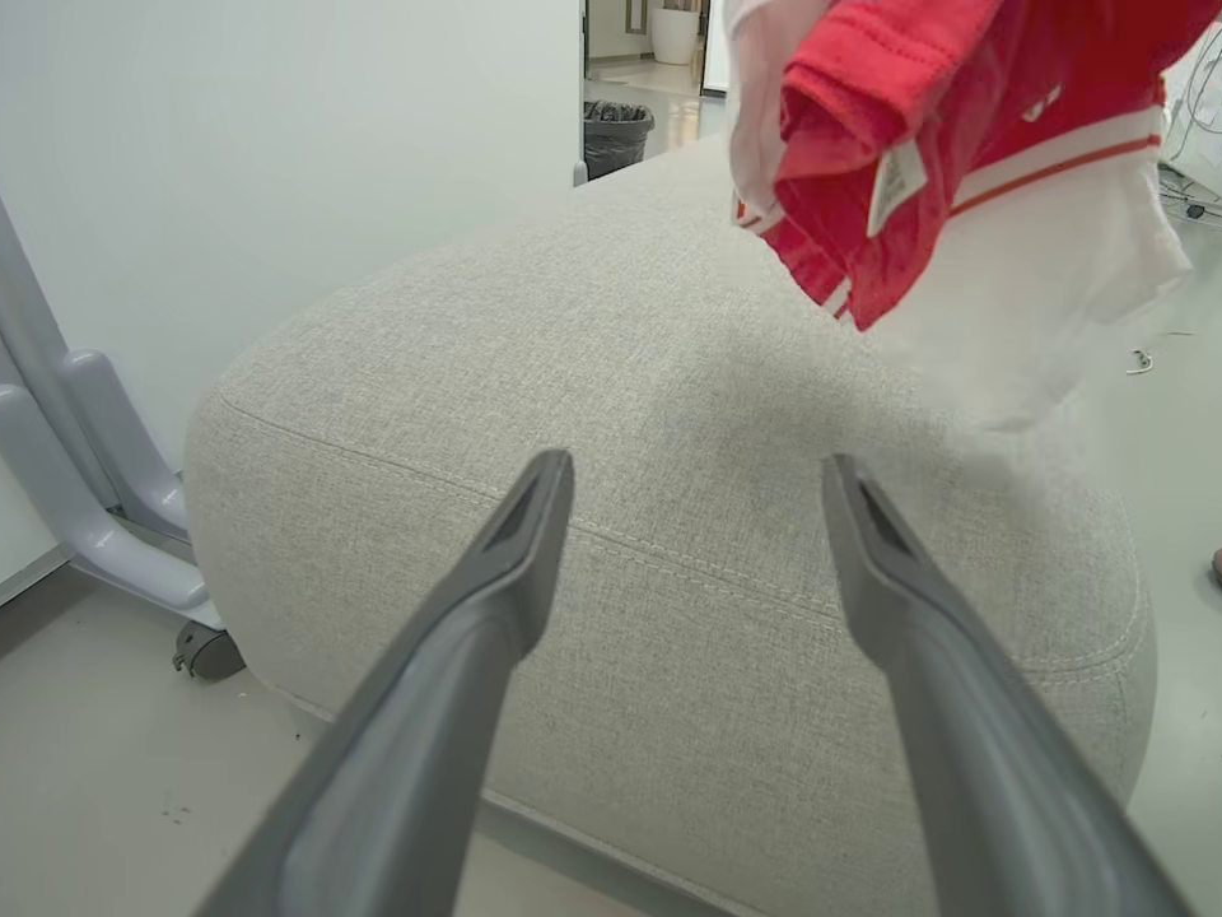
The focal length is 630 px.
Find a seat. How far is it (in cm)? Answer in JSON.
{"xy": [628, 382], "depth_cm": 32.9}
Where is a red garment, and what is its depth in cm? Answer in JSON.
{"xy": [906, 126], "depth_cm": 14.8}
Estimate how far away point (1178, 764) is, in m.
0.544
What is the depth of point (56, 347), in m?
0.506
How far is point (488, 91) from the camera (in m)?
0.940
